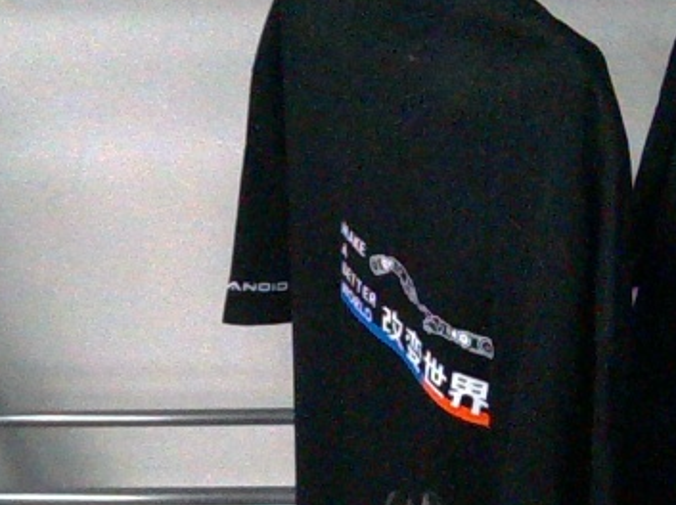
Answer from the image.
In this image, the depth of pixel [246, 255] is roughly 77 cm.
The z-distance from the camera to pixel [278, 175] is 72 cm.
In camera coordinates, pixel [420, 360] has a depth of 54 cm.
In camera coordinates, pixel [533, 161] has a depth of 37 cm.
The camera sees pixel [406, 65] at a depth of 47 cm.
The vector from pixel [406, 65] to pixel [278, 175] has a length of 27 cm.
